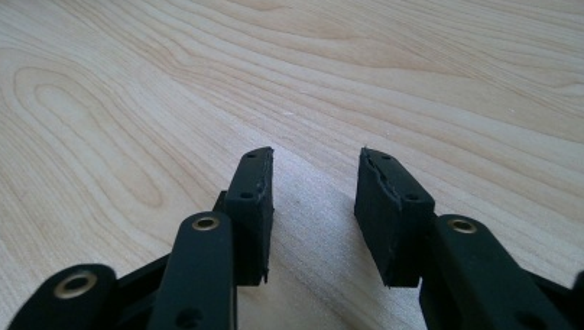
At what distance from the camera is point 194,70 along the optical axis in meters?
0.157

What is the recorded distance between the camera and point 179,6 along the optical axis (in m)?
0.192

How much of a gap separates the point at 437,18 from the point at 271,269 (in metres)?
0.165

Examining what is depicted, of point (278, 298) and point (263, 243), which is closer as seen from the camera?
point (263, 243)

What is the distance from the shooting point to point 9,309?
0.311 ft

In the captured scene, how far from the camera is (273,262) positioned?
0.101 meters

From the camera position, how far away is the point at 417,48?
0.161m

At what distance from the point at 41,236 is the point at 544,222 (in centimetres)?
17.3

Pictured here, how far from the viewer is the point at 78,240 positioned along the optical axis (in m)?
0.107

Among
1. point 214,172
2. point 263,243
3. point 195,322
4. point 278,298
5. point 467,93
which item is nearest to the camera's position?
point 195,322

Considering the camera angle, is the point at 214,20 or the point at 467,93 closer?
the point at 467,93

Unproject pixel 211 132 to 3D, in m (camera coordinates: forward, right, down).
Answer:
(0.133, -0.034, -0.014)

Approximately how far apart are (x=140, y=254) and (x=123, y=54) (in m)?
0.115

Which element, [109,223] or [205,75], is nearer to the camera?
[109,223]

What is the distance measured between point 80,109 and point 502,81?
0.195 metres

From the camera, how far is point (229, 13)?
185 millimetres

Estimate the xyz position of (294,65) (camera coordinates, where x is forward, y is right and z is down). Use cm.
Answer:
(15.6, 0.1, -4.9)

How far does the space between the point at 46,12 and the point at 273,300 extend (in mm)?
223

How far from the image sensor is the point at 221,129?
13.4 cm

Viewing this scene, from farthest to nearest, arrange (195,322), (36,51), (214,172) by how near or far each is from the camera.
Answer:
(36,51)
(214,172)
(195,322)

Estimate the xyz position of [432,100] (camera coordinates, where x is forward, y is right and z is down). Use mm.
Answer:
(140, 63, -29)

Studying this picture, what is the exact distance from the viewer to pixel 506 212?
0.108 meters
